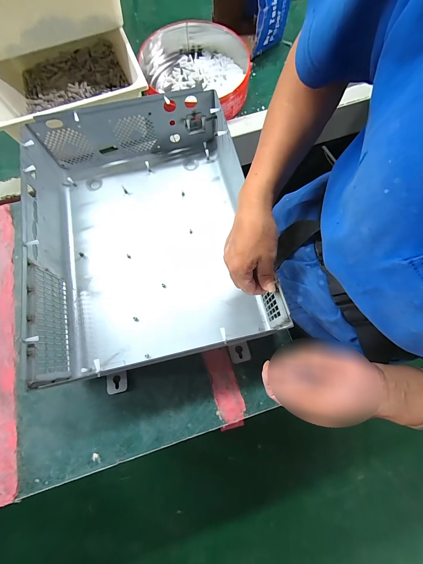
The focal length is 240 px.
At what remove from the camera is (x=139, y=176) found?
47.8 centimetres

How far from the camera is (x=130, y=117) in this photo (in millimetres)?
413

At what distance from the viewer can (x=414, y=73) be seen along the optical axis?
14.3 cm

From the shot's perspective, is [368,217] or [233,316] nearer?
[368,217]

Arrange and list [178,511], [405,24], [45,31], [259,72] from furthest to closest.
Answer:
[178,511] → [259,72] → [45,31] → [405,24]

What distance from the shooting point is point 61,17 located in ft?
1.30

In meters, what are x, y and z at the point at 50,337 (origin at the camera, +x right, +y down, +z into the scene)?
(-0.220, 0.076, 0.322)

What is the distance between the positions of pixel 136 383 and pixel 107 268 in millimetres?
202

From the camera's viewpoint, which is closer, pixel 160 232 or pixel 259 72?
pixel 160 232

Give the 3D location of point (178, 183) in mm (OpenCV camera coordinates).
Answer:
(-68, -199, 478)

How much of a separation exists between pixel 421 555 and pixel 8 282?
1.65 m

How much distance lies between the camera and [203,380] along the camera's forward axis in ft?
1.23

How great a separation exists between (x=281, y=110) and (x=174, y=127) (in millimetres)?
277

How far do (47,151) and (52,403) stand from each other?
430 mm

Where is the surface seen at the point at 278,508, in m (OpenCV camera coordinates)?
(0.249, 0.845, 0.879)

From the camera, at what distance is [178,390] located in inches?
14.59

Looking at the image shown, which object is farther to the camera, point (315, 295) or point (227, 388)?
point (227, 388)

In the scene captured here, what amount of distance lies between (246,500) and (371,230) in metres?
1.13

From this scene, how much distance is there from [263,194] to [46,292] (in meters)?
0.32

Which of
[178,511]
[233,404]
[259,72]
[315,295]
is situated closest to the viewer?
[315,295]

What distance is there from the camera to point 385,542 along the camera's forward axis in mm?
899

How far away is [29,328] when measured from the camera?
0.29 meters

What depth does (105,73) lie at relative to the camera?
1.806 feet
